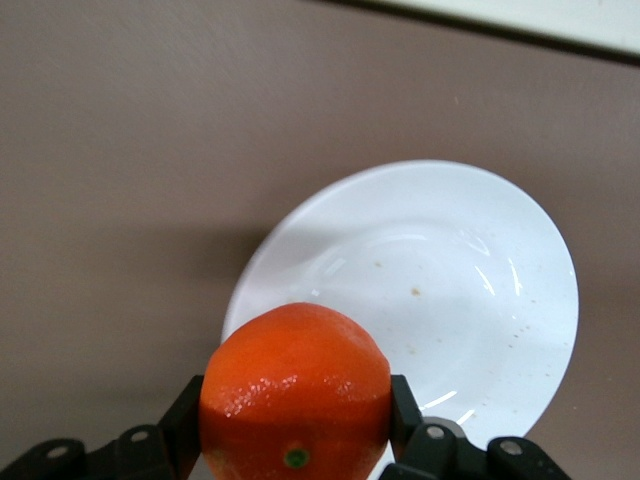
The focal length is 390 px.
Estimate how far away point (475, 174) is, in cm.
22.4
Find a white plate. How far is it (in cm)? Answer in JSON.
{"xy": [436, 254], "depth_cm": 25.1}
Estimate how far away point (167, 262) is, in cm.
22.5
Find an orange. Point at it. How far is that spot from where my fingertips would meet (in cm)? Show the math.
Where the fingertips would meet: at (298, 390), depth ≈ 16.4 cm
Orange: at (296, 394), depth ≈ 12.2 cm
Ahead = object depth − fingertip depth = 12.2 − 16.4 = -4.2 cm
Right of the fingertips ≈ 0.2 cm
Down from the fingertips ≈ -1.5 cm
Straight-line distance = √(ahead² + right² + down²) = √((-4.2)² + 0.2² + (-1.5)²) = 4.5 cm
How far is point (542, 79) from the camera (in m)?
0.243
